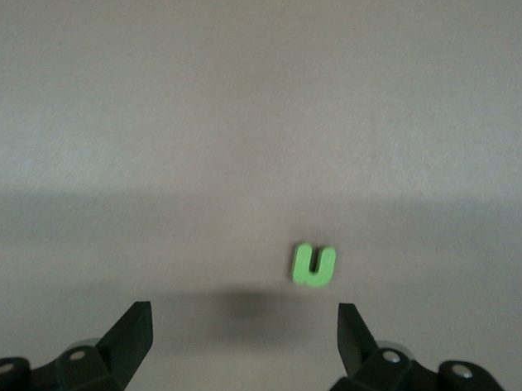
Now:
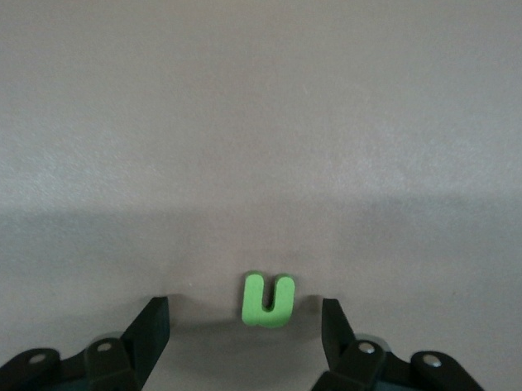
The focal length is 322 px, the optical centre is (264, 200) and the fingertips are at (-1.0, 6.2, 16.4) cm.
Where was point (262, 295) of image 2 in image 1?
[309, 260]
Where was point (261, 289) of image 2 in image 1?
[310, 255]
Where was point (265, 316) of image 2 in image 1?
[310, 277]
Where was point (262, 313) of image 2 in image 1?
[309, 275]
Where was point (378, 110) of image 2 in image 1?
[411, 118]
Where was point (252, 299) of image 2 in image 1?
[302, 263]
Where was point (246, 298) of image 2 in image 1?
[297, 261]
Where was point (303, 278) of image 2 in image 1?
[342, 250]
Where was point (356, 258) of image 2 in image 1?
[385, 238]
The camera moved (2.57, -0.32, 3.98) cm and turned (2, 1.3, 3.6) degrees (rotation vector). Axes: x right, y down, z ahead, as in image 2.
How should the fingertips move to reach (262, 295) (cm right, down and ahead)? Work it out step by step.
In image 1: (309, 260)
Lens distortion: small
Without the rotation = (309, 260) rotated by (-2, -1.3, -3.6) degrees = (306, 269)
Disparity in x = 306 - 262 = 44 px
Pixels from centre = 306 - 264 = 42 px
Depth = (focal length × move right - pixels from centre × move ahead) / disparity = (322 × 2.57 - 42 × 3.98) / 44 = (827.54 - 167.16) / 44 = 660.38 / 44 = 15.0 cm
Right of the camera = (x - centre x) × depth / focal length = (262 - 264) × 15.0 / 322 = -0.1 cm
Down from the camera = (y - centre y) × depth / focal length = (295 - 200) × 15.0 / 322 = 4.4 cm
Offset = (right, down, depth) - fingertips = (-0.1, 4.4, 15.0) - (-1.0, 6.2, 16.4) = (0.9, -1.8, -1.4) cm
Between the fingers? no
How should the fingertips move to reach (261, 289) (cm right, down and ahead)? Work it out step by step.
In image 1: (310, 255)
Lens distortion: small
Without the rotation = (310, 255) rotated by (-2, -1.3, -3.6) degrees = (307, 264)
Disparity in x = 307 - 261 = 46 px
Pixels from centre = 307 - 264 = 43 px
Depth = (focal length × move right - pixels from centre × move ahead) / disparity = (322 × 2.57 - 43 × 3.98) / 46 = (827.54 - 171.14) / 46 = 656.4 / 46 = 14.3 cm
Right of the camera = (x - centre x) × depth / focal length = (261 - 264) × 14.3 / 322 = -0.1 cm
Down from the camera = (y - centre y) × depth / focal length = (289 - 200) × 14.3 / 322 = 4.0 cm
Offset = (right, down, depth) - fingertips = (-0.1, 4.0, 14.3) - (-1.0, 6.2, 16.4) = (0.9, -2.2, -2.1) cm
Between the fingers? no
